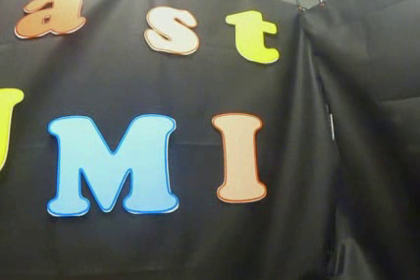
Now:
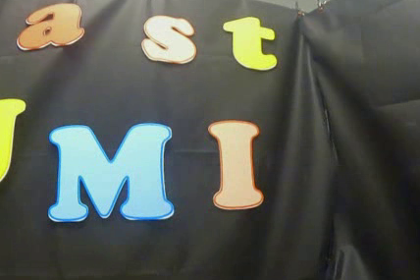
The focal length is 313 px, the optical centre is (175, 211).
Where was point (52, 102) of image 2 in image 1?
[51, 92]
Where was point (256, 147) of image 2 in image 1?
[259, 140]
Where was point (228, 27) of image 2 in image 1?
[230, 19]
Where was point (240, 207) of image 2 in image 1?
[244, 201]
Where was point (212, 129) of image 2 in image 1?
[216, 121]
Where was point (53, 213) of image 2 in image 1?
[52, 208]
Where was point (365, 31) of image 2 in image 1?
[370, 29]
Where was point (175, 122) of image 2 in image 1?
[178, 114]
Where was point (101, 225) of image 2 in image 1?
[103, 220]
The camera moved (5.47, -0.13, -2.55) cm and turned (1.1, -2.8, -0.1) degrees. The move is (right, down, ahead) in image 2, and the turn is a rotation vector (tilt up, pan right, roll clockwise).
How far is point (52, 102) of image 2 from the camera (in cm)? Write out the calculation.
In image 1: (51, 92)
Lens distortion: too large to triangulate
Depth by eye ≈ 85.1 cm
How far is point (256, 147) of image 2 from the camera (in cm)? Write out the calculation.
In image 1: (259, 140)
Lens distortion: too large to triangulate
Depth by eye ≈ 98.0 cm
